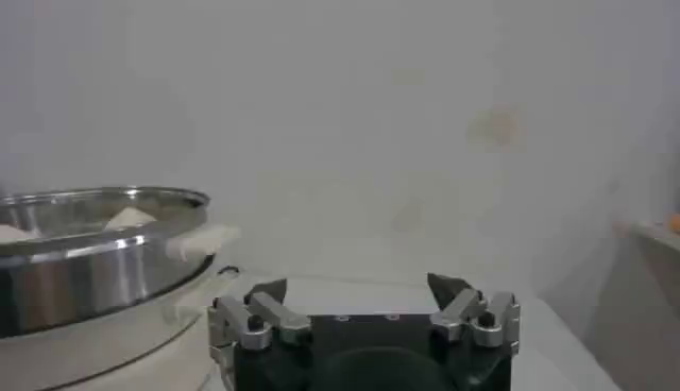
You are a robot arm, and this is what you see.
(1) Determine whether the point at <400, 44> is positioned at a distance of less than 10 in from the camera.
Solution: no
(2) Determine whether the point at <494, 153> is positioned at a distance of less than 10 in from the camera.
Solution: no
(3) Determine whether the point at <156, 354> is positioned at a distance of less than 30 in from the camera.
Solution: yes
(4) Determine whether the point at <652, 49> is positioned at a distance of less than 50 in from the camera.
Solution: yes
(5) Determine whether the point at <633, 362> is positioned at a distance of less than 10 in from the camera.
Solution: no
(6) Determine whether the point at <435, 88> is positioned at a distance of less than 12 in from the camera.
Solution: no
